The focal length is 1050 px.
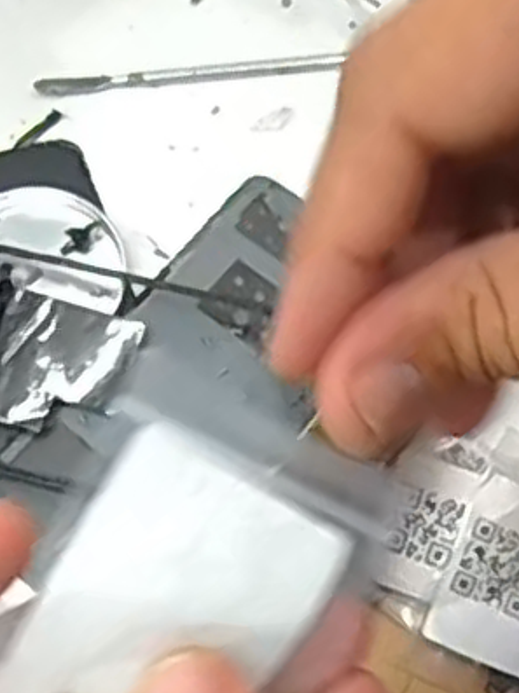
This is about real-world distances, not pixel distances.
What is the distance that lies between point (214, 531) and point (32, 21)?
0.302m

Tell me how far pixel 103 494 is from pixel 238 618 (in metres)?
0.030

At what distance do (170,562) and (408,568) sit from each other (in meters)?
0.149

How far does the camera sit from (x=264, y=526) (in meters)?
0.169

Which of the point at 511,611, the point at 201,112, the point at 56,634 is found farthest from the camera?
the point at 201,112

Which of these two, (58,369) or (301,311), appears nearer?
(301,311)

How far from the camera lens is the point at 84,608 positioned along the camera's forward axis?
0.534 ft

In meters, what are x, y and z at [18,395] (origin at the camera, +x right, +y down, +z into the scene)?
(-0.076, 0.016, 0.329)

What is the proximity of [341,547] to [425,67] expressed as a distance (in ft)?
0.252

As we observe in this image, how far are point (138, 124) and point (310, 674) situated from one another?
0.859 ft

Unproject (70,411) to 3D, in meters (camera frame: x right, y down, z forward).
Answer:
(-0.060, 0.021, 0.333)

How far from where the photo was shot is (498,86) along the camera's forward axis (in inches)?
5.54

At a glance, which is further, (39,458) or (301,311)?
(39,458)

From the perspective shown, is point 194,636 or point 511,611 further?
point 511,611

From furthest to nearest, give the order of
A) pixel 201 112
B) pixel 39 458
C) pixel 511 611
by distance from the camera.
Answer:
1. pixel 201 112
2. pixel 39 458
3. pixel 511 611

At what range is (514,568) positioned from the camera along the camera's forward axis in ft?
0.953

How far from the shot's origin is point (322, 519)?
171mm

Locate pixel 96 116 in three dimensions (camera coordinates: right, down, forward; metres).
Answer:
(-0.060, -0.084, 0.390)

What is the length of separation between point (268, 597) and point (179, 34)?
0.947 ft

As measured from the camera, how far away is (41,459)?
331 millimetres

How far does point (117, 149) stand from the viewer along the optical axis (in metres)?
0.384

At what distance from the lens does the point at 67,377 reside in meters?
0.333

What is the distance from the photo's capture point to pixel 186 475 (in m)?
0.168
